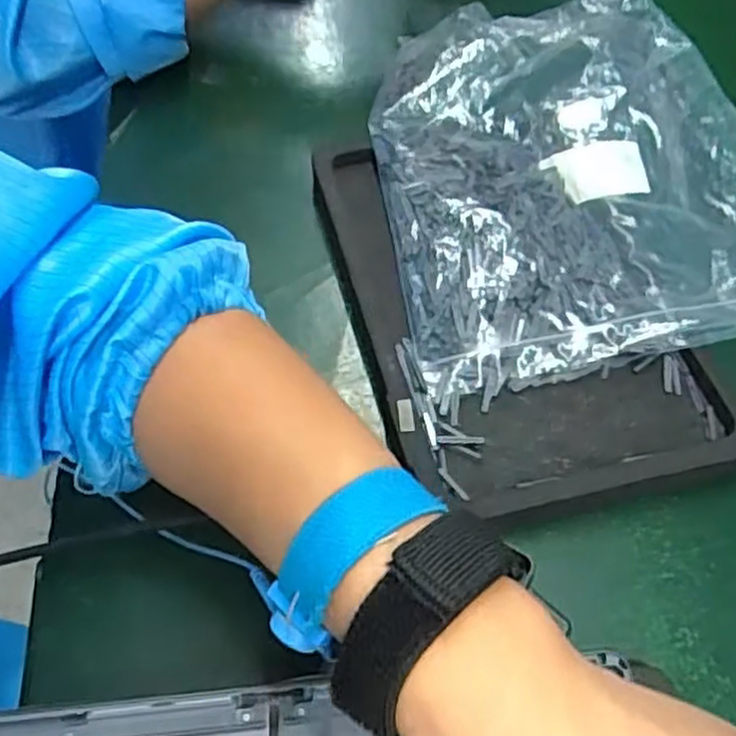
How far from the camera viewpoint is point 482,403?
0.347 m

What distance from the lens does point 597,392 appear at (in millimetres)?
352

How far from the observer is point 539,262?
1.221ft

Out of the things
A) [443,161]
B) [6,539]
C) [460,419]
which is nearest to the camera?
[460,419]

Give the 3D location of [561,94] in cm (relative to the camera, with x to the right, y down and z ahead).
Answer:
(12.3, -17.3, 46.8)

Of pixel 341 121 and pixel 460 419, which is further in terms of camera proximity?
pixel 341 121

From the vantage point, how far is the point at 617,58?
475 millimetres

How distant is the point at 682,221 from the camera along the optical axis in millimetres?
402

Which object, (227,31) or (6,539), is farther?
(6,539)

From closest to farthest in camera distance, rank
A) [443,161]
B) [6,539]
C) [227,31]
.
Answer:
[443,161]
[227,31]
[6,539]

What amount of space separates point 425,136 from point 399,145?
0.70 inches

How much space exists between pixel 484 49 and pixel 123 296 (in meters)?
0.305

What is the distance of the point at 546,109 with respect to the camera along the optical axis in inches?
18.18

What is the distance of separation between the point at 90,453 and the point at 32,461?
21 mm

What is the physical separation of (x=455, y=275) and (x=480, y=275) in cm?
1.3

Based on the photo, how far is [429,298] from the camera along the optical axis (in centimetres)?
37.3

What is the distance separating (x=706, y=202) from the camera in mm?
408

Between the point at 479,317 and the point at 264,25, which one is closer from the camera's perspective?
the point at 479,317

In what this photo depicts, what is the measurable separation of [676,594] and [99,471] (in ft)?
0.778

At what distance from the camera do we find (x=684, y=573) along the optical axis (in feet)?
1.037

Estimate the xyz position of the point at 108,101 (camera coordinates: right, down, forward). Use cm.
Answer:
(-17.9, -18.4, 50.7)

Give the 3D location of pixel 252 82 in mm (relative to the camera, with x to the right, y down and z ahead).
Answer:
(-81, -202, 519)

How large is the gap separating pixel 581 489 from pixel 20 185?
245 mm
